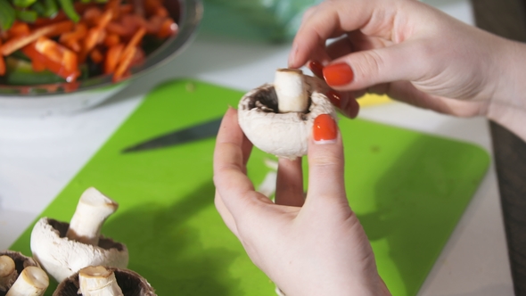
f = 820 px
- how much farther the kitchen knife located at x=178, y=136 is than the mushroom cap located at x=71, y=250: 15.8 cm
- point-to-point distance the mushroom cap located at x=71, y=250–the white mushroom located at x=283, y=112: 14.1 cm
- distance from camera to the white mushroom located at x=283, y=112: 46.5 cm
